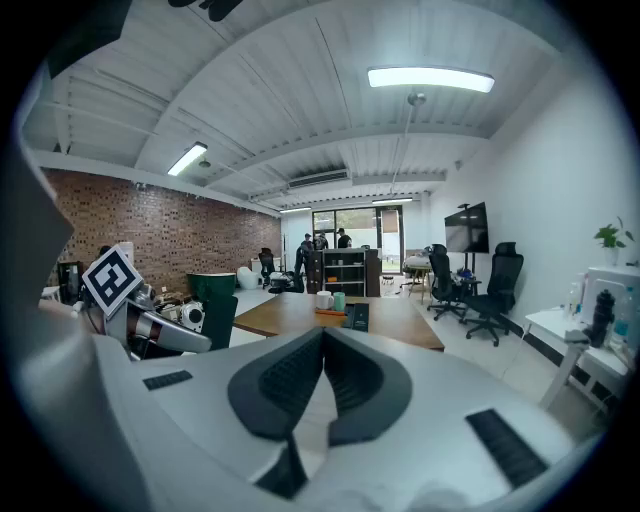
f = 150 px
Of the point at [339, 386] and the point at [430, 132], the more remote from the camera is the point at [430, 132].
Of the point at [397, 206] and the point at [325, 182], the more remote from the camera is the point at [397, 206].
Of the point at [306, 229] and the point at [406, 306], the more remote from the camera is the point at [306, 229].
From the look of it, the point at [403, 197] is 3.95 meters from the camera.
A straight line from the point at [339, 386] to the point at [403, 197] would be 4.87 meters long.
Measured point to point, the point at [406, 306] and the point at [306, 229] are 4.22 meters apart.
From the point at [430, 132] to the point at [397, 206] it is 2.79 meters.
